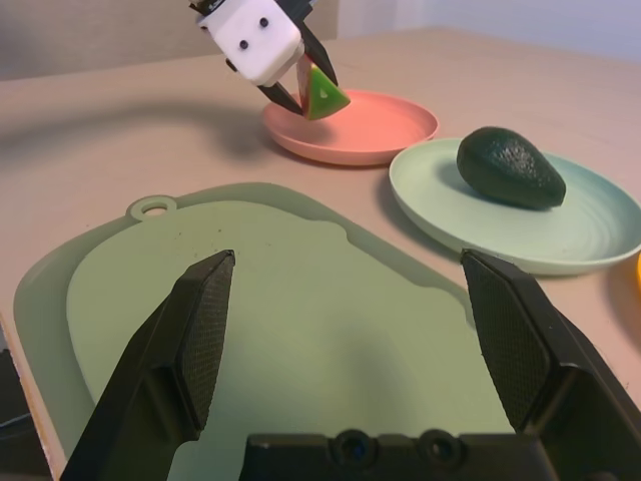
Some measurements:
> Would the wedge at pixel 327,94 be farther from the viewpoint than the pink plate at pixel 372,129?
No
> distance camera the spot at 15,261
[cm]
26.6 centimetres
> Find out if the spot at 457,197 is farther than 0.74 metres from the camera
No
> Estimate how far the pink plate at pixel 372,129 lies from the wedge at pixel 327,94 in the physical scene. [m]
0.115 metres
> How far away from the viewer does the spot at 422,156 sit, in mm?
388 millimetres
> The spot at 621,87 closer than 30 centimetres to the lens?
No
